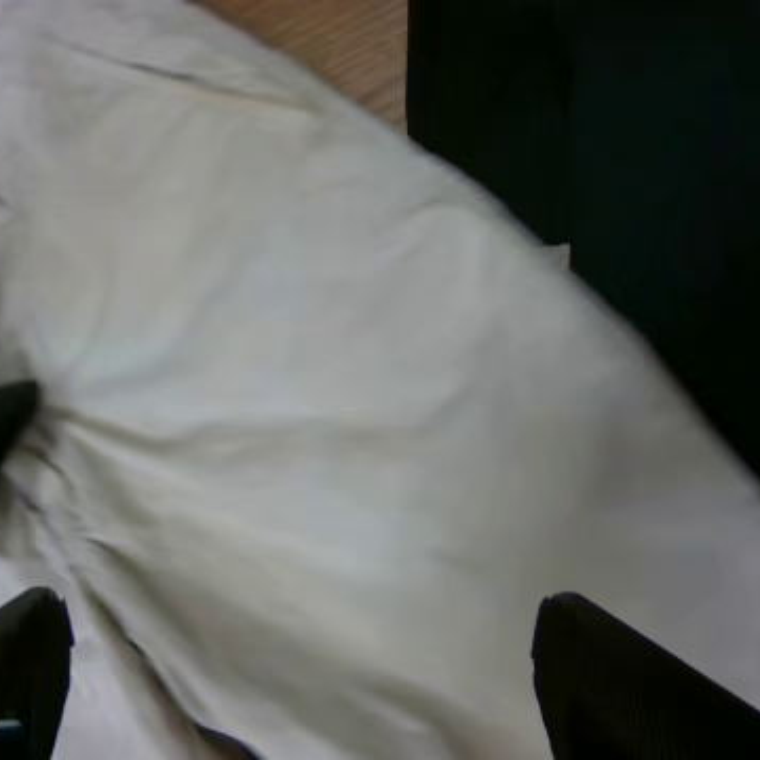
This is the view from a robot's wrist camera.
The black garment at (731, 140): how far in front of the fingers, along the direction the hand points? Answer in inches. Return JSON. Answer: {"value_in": 7.1}
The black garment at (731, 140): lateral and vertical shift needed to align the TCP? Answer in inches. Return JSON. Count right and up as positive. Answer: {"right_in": 5.9, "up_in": 1.9}
